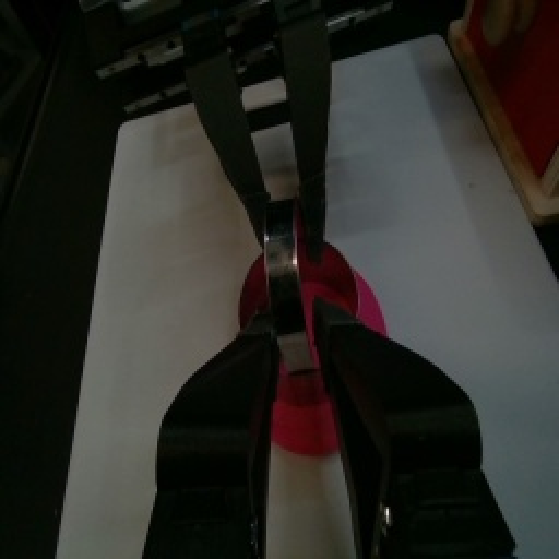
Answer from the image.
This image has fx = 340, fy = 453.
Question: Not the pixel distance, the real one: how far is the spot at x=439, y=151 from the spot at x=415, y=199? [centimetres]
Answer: ~4cm

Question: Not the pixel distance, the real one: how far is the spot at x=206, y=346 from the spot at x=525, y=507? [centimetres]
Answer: ~17cm

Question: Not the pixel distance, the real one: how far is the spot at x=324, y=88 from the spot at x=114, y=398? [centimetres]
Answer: ~18cm

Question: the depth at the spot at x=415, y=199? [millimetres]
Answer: ~218mm

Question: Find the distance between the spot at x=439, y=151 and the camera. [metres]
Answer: ~0.23m

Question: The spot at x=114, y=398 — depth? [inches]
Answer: ~8in

